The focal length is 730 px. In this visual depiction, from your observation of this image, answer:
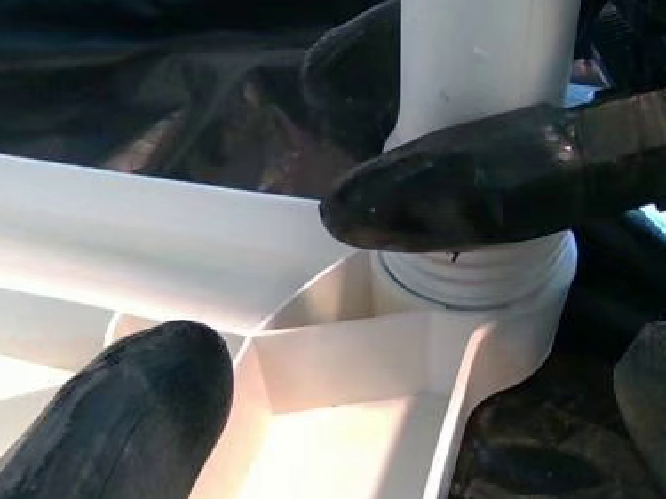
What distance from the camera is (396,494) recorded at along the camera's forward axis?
0.15 m

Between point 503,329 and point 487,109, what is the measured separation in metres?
0.05

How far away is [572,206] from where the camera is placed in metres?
0.13

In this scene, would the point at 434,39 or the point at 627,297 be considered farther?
the point at 627,297

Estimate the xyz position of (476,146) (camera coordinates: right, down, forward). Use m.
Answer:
(0.027, -0.019, 0.132)

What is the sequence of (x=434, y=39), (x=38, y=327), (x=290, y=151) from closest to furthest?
(x=434, y=39), (x=38, y=327), (x=290, y=151)

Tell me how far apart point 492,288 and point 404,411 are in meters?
0.04

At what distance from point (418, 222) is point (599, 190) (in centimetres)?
3.4

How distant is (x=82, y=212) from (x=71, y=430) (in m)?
0.15

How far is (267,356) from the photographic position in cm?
16.9

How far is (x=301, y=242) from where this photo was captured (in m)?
0.19

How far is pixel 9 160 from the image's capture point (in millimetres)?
209

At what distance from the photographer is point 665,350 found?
0.289 feet

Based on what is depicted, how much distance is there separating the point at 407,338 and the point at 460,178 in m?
0.05

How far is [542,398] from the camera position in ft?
0.60

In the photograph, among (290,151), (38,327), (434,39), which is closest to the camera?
(434,39)

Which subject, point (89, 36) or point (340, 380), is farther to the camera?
point (89, 36)

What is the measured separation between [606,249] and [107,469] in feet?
0.51

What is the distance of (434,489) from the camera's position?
0.14 m

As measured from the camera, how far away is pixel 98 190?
204 millimetres

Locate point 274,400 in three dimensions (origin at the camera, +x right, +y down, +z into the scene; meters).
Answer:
(-0.014, 0.037, 0.173)

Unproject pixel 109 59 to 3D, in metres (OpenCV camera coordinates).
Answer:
(-0.095, -0.081, 0.312)
